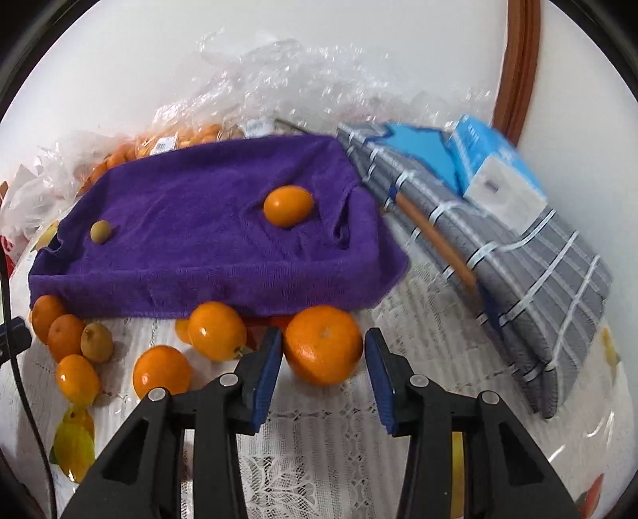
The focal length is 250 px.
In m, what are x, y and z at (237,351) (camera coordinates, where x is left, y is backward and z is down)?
(0.045, -0.118, 0.042)

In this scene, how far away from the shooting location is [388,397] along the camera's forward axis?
73 mm

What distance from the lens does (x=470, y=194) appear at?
0.637ft

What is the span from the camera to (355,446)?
0.327 feet

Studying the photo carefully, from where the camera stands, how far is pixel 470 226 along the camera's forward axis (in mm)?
146

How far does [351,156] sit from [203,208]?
0.527 ft

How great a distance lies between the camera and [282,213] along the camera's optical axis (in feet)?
0.578

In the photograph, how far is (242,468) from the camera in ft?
0.290

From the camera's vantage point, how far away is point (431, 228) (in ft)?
0.547

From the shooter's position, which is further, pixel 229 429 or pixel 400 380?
pixel 400 380

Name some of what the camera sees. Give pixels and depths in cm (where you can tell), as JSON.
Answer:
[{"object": "purple towel", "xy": [207, 240], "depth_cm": 18.2}, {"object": "yellow-brown fruit", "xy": [97, 342]}, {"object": "yellow-green fruit", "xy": [100, 230]}, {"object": "small orange", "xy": [288, 206], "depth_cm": 17.6}, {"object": "folded grey checked cloth", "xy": [518, 256], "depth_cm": 17.0}]

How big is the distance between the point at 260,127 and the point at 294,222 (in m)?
0.200

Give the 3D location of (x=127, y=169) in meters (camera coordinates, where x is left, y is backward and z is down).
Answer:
(0.268, -0.233, -0.139)

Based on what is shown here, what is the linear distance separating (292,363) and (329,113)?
13.65 inches

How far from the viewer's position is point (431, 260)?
181 millimetres

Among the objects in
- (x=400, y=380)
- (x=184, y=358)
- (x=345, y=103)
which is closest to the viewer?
(x=400, y=380)

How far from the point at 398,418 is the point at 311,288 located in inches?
3.23

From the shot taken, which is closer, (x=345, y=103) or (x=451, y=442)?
(x=451, y=442)
